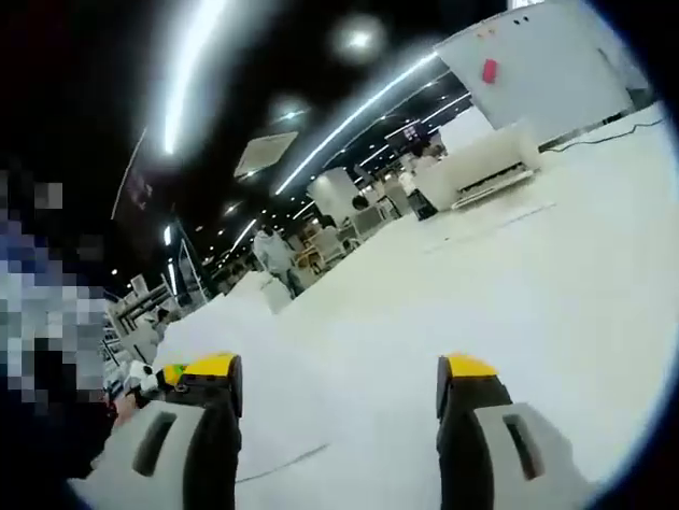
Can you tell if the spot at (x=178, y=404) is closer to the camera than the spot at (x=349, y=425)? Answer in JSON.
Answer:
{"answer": true}
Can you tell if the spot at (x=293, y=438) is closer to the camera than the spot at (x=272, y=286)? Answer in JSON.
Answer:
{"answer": true}
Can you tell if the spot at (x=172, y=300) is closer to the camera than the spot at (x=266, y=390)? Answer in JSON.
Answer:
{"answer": false}
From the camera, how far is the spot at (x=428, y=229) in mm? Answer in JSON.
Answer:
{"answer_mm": 582}
